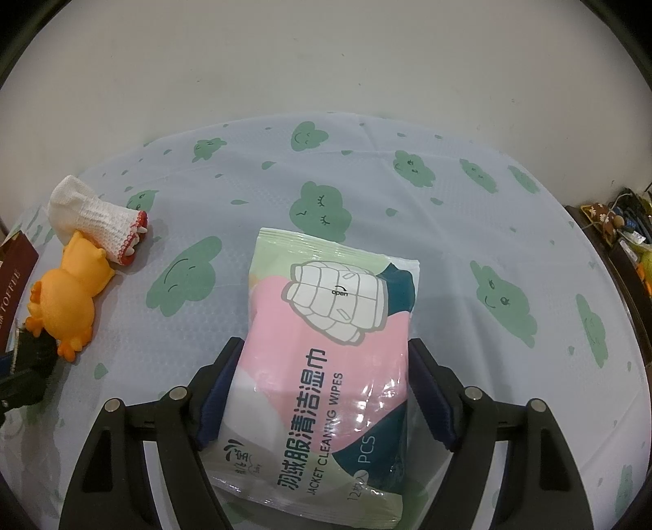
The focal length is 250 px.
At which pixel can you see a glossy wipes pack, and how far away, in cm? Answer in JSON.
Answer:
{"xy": [326, 351], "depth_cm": 8.9}

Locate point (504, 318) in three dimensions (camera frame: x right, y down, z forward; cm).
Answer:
(10.4, 2.6, 12.0)

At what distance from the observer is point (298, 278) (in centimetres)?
10.6

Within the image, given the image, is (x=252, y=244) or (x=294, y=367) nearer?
(x=294, y=367)

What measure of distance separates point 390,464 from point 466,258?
0.131m

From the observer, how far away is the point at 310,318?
9.5 centimetres

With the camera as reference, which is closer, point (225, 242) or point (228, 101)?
point (225, 242)

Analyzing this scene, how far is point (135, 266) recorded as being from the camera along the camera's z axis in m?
0.147

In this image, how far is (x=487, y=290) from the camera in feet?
0.433

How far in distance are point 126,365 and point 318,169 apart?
0.217m

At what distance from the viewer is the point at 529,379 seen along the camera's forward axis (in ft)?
0.311

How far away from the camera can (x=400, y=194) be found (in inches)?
7.52

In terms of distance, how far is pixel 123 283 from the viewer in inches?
5.40

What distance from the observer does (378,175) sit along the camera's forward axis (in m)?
0.210

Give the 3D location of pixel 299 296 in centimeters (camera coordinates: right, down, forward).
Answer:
(-1.2, 0.9, 10.1)

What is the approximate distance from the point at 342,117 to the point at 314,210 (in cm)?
20.6

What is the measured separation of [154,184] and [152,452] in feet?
0.822

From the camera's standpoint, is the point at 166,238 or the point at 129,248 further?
the point at 166,238
